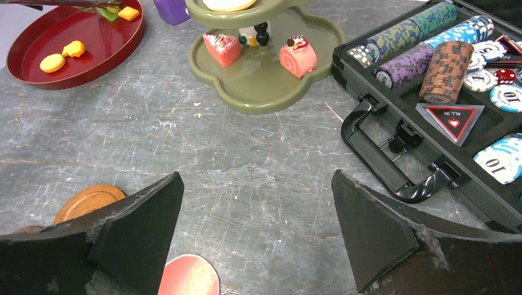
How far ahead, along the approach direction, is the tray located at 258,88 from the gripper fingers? That'd be 269 mm.
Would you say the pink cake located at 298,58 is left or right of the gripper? Right, I think.
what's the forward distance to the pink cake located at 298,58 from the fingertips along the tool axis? 280 mm in the pointing direction.
